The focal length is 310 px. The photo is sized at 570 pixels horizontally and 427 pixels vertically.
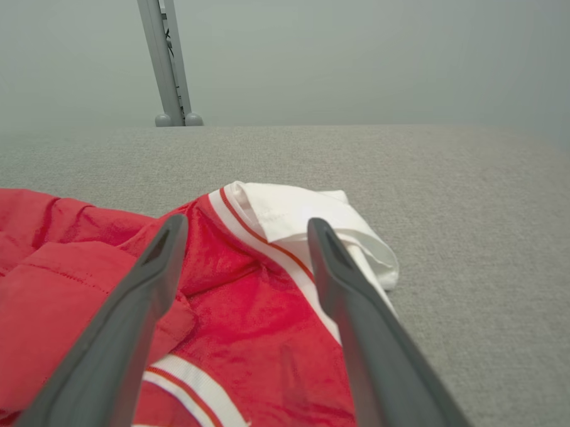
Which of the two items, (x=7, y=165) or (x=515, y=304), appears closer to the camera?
(x=515, y=304)

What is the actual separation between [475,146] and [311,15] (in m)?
0.37

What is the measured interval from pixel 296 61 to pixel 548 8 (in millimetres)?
437

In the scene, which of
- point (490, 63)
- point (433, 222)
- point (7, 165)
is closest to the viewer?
point (433, 222)

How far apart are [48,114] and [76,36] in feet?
0.71

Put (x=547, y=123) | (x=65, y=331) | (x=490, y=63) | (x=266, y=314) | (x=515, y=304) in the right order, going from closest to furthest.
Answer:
(x=65, y=331) < (x=266, y=314) < (x=515, y=304) < (x=490, y=63) < (x=547, y=123)

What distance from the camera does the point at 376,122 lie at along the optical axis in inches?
27.08

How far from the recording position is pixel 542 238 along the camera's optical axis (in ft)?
0.80

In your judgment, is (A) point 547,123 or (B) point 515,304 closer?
(B) point 515,304

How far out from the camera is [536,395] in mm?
165

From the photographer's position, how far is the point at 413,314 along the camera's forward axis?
19.3 cm

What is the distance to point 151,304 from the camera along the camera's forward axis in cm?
7.3

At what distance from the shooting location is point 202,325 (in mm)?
171

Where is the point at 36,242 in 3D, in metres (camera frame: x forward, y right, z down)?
(0.183, -0.163, 0.019)

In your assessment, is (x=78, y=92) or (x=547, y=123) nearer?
(x=78, y=92)

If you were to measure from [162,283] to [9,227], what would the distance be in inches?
7.74

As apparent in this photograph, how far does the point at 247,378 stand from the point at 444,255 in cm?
16.0

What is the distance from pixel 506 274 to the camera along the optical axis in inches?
8.59

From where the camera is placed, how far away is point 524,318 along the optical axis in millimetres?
196

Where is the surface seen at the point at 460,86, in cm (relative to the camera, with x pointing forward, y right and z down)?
(63.4, 34.6, -25.3)

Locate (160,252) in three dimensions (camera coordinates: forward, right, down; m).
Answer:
(0.086, -0.036, 0.011)

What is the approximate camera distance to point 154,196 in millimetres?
257

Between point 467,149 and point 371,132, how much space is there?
0.10 m
